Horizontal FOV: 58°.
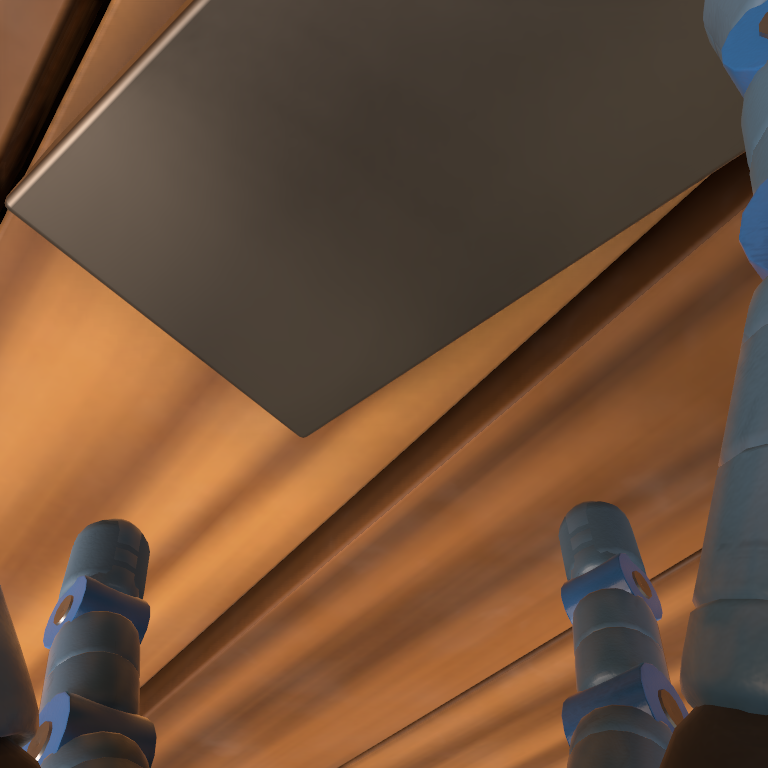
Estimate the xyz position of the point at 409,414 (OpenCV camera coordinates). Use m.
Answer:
(0.008, 0.010, 0.230)

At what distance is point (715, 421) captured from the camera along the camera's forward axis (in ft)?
0.763

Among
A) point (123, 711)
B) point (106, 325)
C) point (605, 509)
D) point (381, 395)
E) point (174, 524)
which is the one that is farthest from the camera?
point (174, 524)

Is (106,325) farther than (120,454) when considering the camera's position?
No

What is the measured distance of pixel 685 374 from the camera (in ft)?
0.717

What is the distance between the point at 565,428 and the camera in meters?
0.231

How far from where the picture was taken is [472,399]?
0.242m

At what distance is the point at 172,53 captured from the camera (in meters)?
0.124

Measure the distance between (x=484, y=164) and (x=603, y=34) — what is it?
0.101ft

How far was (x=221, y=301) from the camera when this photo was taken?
15.8 centimetres

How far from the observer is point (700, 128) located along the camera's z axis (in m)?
0.138

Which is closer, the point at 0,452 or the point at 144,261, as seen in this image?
the point at 144,261

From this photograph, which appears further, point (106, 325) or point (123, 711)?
point (106, 325)

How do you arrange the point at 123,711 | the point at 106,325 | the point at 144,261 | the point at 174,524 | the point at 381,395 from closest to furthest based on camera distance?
1. the point at 123,711
2. the point at 144,261
3. the point at 106,325
4. the point at 381,395
5. the point at 174,524

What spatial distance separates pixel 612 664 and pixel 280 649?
0.210 meters

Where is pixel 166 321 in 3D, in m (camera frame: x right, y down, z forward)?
(-0.050, -0.014, 0.160)

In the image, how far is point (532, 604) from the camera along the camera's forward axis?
298 mm

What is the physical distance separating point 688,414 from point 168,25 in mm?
191

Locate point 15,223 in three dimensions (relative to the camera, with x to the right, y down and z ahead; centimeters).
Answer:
(-9.6, -4.2, 18.0)

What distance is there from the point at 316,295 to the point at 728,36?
0.311ft

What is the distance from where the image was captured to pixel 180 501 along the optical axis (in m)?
0.252

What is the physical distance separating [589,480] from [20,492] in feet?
0.664

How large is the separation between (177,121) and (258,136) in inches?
0.60
